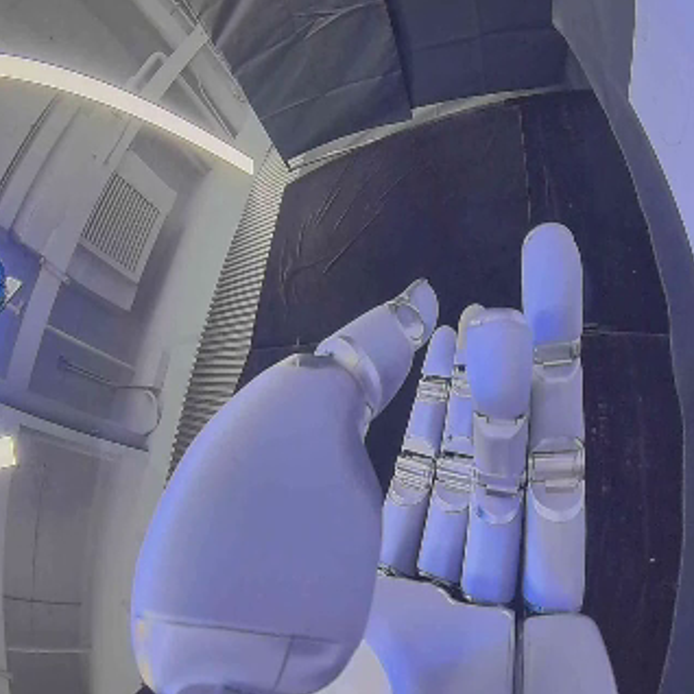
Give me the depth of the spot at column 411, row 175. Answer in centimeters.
100 centimeters

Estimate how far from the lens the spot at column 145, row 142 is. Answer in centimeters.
178 centimeters

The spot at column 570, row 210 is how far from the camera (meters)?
0.64 meters

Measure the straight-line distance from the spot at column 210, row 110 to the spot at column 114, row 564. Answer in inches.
120 inches

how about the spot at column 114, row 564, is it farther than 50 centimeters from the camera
yep

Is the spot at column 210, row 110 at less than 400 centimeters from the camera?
yep

